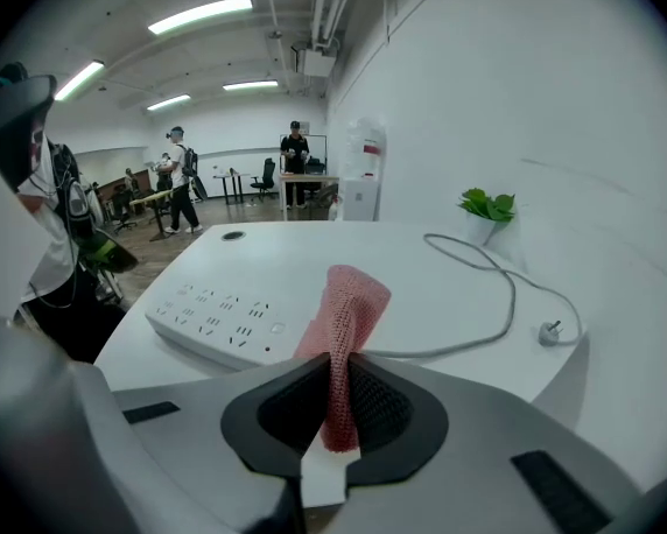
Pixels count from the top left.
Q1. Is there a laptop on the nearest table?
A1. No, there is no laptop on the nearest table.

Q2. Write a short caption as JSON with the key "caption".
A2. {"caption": "A gripper holds a pink cloth over a white table in a busy workspace"}

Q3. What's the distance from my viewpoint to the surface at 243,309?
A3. Maybe 19.8 cm.

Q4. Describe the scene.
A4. A gripper holds a pink knitted cloth above a white table with a white power strip, its cord and plug, and a small green plant in a white pot. Behind it is a bright room with white walls and ceiling lights, where several people are standing near tables and chairs. A water dispenser stands by the wall.

